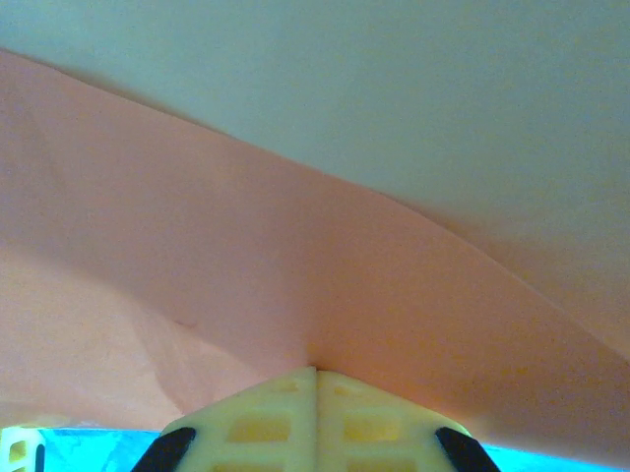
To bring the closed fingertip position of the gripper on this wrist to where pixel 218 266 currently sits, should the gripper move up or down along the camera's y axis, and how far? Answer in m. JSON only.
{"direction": "up", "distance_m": 0.030}

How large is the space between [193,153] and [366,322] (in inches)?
1.79

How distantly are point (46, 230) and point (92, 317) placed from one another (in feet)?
0.093

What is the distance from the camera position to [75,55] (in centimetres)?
6.9

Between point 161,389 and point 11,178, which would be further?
point 161,389

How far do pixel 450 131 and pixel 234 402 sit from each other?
60mm

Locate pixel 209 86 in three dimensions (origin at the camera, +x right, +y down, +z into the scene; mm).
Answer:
(-17, -25, 62)

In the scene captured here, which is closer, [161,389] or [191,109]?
[191,109]

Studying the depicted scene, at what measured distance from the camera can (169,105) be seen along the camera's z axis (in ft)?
0.221

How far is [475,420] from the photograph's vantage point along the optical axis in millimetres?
77

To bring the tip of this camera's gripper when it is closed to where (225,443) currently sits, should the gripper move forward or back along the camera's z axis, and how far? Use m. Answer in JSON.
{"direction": "back", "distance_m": 0.033}

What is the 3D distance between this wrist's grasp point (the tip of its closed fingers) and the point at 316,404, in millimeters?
22

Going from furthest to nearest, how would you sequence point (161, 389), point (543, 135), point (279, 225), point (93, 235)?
point (161, 389) → point (93, 235) → point (279, 225) → point (543, 135)

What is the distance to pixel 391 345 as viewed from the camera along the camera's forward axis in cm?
7.6

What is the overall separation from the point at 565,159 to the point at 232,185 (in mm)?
51

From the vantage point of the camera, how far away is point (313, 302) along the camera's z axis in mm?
76

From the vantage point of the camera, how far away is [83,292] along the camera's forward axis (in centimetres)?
10.7

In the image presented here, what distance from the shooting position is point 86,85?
7.2 centimetres

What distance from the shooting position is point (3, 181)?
9.5cm

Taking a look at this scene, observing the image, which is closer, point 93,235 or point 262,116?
point 262,116

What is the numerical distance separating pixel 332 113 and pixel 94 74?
46 millimetres

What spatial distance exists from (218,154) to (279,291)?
0.029 m

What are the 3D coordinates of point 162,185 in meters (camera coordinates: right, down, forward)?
(-0.030, -0.011, 0.076)

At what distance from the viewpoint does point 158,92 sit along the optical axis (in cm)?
6.7

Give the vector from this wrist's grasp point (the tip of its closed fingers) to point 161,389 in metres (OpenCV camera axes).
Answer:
(-0.048, 0.011, 0.027)

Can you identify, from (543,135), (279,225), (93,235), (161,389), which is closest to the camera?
(543,135)

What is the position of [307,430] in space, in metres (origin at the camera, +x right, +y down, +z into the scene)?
(-0.001, 0.031, 0.063)
